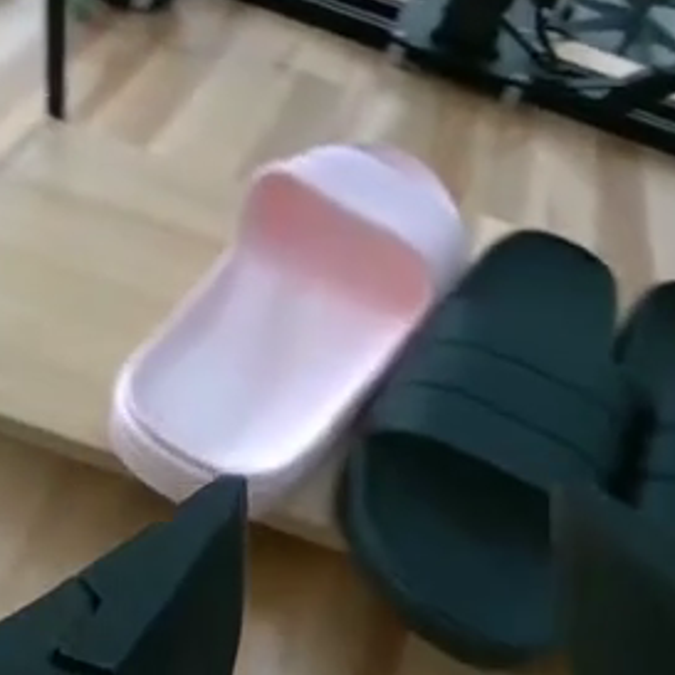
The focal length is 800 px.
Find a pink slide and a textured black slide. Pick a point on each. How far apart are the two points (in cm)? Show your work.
Pink slide: pixel (250, 374), depth ≈ 32.2 cm
Textured black slide: pixel (498, 409), depth ≈ 29.8 cm
Difference in the image plane ≈ 9.5 cm
Depth difference = 32.2 - 29.8 = 2.4 cm
Total distance = √(difference in the image plane² + depth difference²) = √(9.5² + 2.4²) = 9.8 cm
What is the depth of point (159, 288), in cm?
37.9
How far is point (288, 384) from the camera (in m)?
0.322
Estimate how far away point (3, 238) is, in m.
0.373
